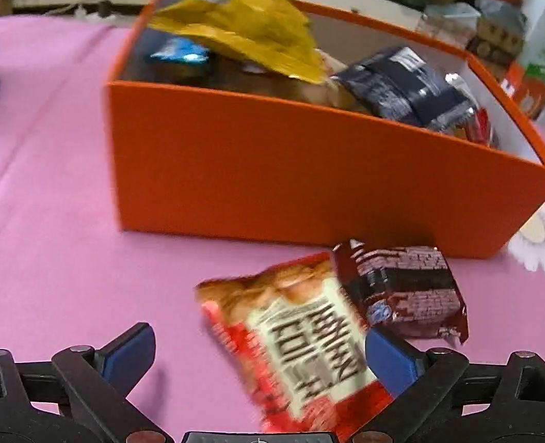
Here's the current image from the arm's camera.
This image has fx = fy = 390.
Estimate the camera's range to pixel (515,74). (in cm) Number only. 145.5
Estimate the camera's range to the orange box at (307,173). (in cm) Number only. 18.3
Estimate the camera's range to pixel (274,353). (in cm) Number only. 17.0
Estimate the camera's range to pixel (62,162). (in cm) Number only. 23.8
Estimate the camera's range to pixel (107,290). (in cm) Number only. 18.9
Estimate the camera's range to pixel (197,225). (in cm) Number only. 21.2
Need depth of pixel (188,185) from the camera. (in cm) Number only. 18.5
